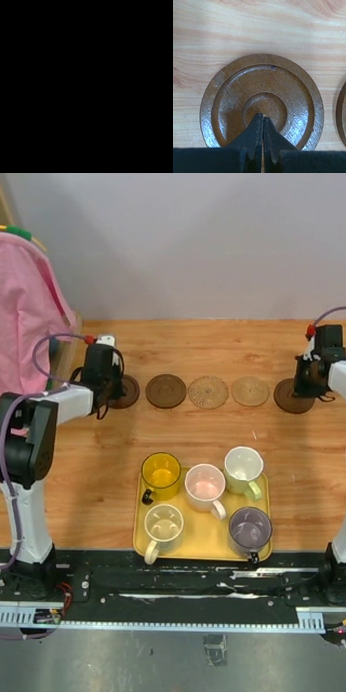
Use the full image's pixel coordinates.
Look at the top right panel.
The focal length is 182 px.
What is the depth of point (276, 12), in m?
0.169
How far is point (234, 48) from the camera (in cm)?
16.5
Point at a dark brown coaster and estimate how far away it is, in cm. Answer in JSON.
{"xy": [262, 91], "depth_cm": 15.9}
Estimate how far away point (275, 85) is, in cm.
16.0
